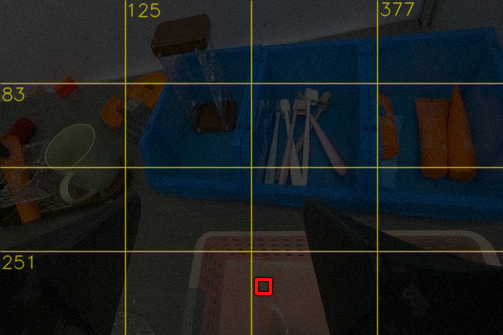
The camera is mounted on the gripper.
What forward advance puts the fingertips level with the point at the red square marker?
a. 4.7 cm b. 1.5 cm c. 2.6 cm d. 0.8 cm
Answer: a
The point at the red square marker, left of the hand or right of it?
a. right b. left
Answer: a
